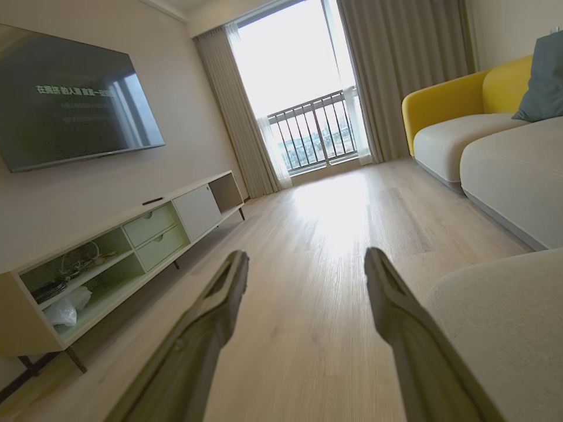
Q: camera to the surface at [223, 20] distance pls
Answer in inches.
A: around 128.7 in
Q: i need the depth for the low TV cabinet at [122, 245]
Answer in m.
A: around 1.579 m
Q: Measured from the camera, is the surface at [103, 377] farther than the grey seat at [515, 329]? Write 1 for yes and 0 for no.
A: 1
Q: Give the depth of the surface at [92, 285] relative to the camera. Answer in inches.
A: around 62.2 in
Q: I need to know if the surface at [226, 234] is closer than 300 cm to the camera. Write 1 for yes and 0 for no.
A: 1
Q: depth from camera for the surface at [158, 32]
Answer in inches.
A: around 113.3 in
